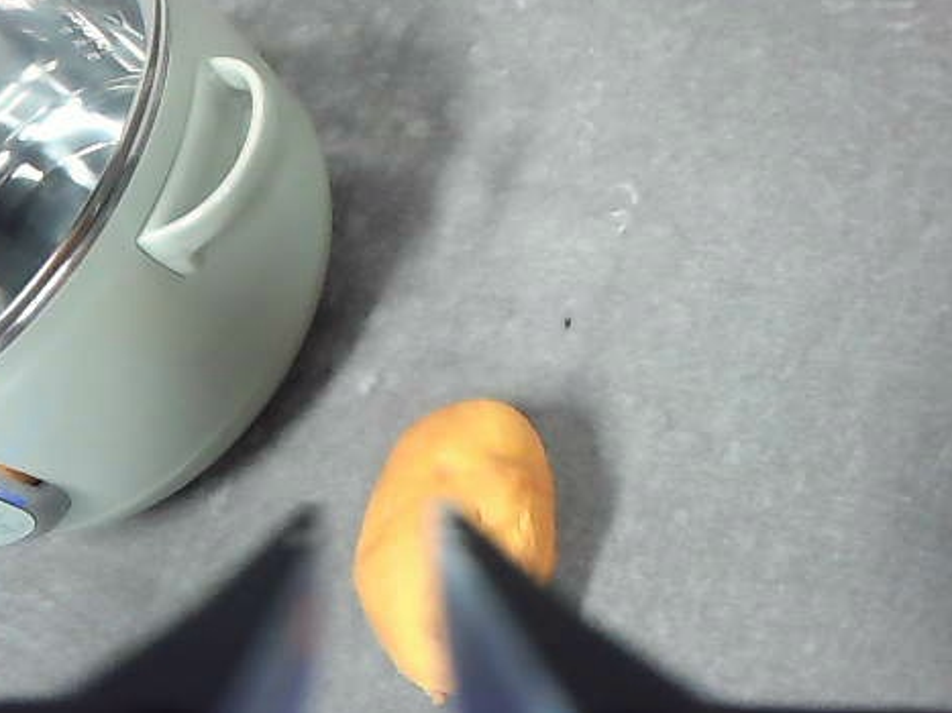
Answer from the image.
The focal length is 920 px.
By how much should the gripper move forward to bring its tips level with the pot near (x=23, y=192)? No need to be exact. Around 32 cm to go.
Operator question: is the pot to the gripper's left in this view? yes
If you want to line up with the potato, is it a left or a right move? Easy: right.
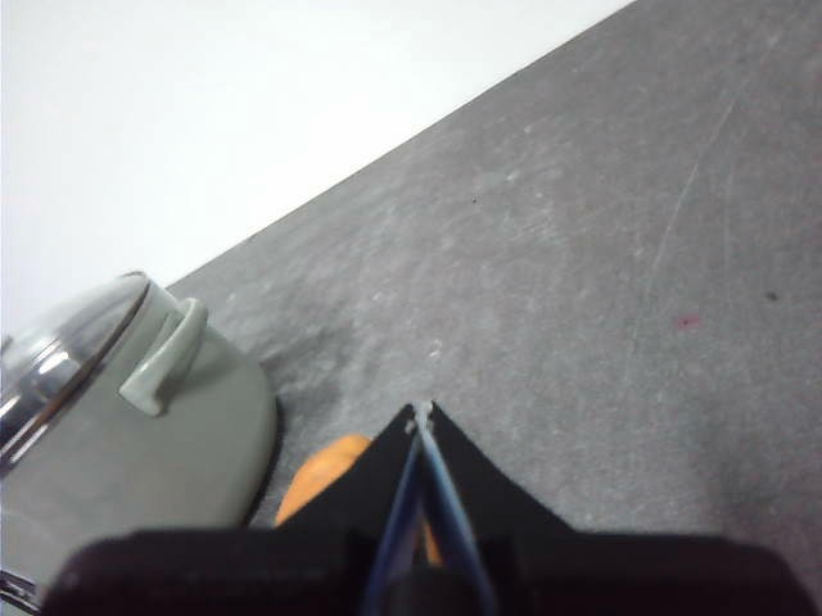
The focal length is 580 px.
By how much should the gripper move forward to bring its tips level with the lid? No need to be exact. Around 28 cm to go.
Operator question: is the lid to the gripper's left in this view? yes
